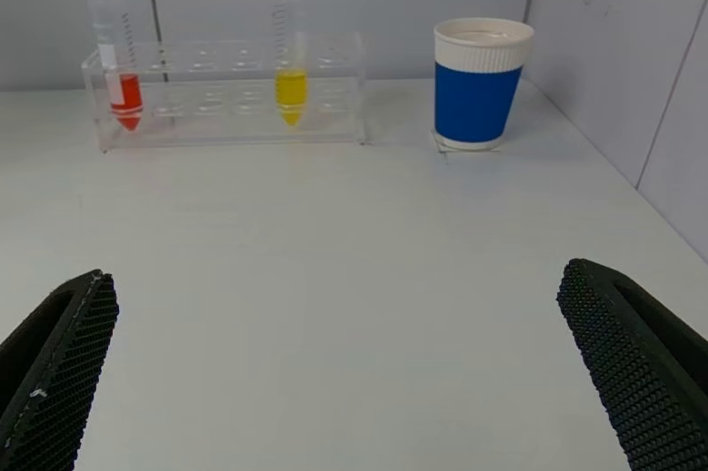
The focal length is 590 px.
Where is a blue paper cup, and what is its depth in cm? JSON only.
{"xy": [480, 44], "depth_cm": 44.0}
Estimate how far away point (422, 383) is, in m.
0.29
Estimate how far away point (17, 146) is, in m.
0.54
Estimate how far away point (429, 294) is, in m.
0.35
